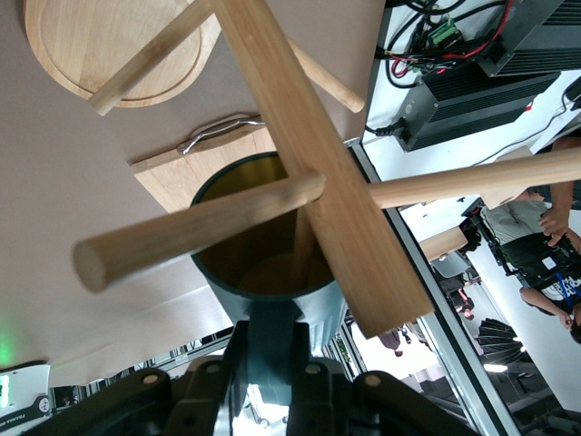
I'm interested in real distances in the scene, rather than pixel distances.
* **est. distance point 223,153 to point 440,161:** 605 mm.
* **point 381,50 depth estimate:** 440 mm.
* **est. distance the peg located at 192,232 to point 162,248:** 8 mm.
